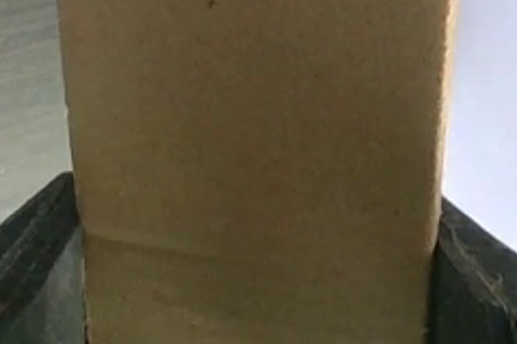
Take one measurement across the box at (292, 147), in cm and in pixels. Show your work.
Physical size ≈ 4.9 cm
Edge pixels: (70, 130), (441, 160)
Apparent size = sqrt((441 - 70)^2 + (160 - 130)^2) = 372 px
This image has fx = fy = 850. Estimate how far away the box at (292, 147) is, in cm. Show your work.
Distance = focal length * physical size / apparent size = 850 * 4.9 / 372 = 11.2 cm
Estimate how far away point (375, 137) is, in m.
0.108
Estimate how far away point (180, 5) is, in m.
0.106
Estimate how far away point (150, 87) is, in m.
0.111
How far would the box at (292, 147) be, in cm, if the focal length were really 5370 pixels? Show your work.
Distance = focal length * physical size / apparent size = 5370 * 4.9 / 372 = 70.7 cm
